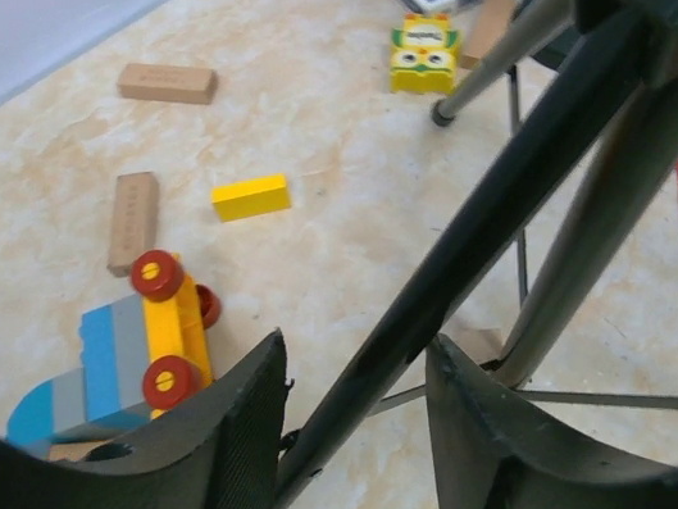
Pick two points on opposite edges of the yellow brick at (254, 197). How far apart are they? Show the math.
Physical size ≈ 5.1 cm
Edges: (213, 206), (288, 190)
Size in the image = √((288 − 213)² + (206 − 190)²) = 77 px
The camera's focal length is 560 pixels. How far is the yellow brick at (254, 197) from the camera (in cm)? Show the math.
Depth = focal length × physical size / size in the image = 560 × 5.1 / 77 = 37.1 cm
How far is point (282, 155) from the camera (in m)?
0.405
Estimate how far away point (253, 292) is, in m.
0.355
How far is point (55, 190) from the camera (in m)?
0.407
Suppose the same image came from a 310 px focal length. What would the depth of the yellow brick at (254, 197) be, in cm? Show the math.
Depth = focal length × physical size / size in the image = 310 × 5.1 / 77 = 20.5 cm
